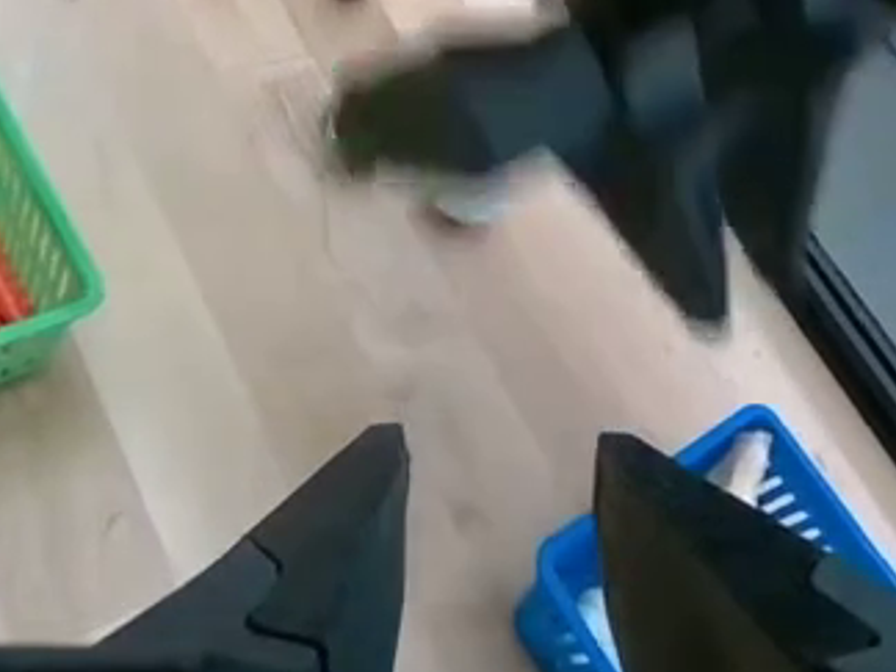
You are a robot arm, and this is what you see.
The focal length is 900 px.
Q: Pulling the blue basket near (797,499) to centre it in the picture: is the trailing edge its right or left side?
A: right
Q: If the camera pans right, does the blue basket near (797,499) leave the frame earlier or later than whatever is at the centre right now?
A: later
